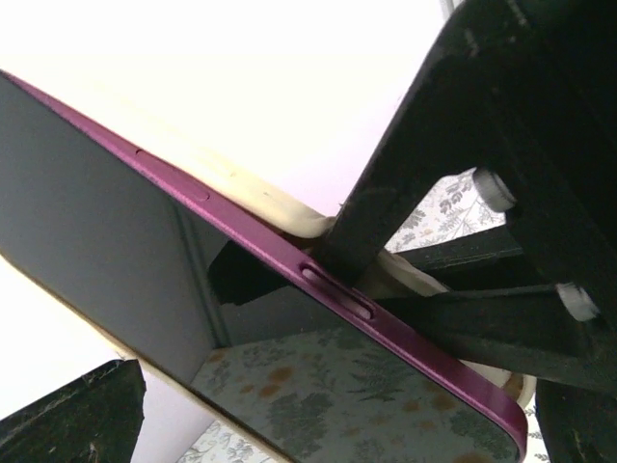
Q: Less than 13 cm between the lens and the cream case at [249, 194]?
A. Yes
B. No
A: A.
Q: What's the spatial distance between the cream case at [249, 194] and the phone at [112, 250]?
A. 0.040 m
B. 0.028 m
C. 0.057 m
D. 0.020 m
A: A.
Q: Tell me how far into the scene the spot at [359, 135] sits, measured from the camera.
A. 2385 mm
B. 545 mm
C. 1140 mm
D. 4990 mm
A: B.
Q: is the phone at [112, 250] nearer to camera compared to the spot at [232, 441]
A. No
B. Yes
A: B.
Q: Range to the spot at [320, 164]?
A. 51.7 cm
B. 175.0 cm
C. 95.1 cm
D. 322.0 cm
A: A.
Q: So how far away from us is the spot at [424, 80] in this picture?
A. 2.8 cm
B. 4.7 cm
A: B.
